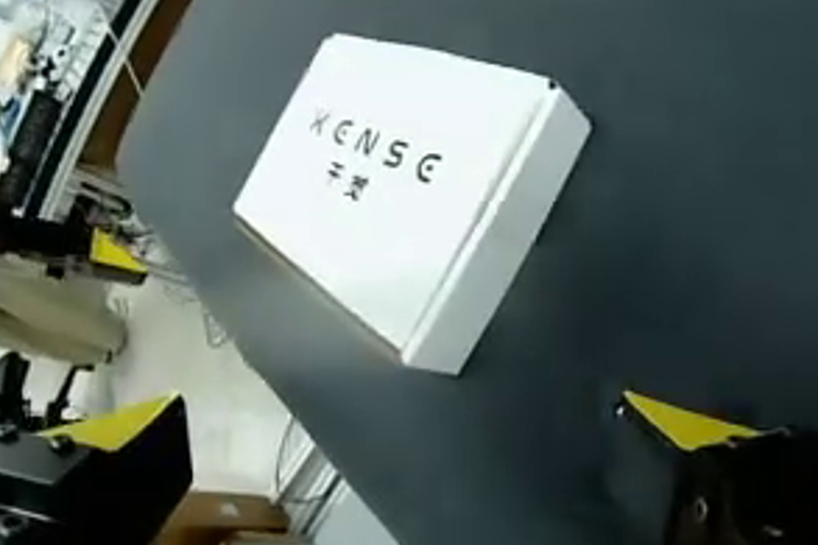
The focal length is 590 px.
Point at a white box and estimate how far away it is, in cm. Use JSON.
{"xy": [414, 166], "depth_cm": 28.1}
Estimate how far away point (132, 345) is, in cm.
223.8
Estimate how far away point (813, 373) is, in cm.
16.8
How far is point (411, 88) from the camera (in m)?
0.301
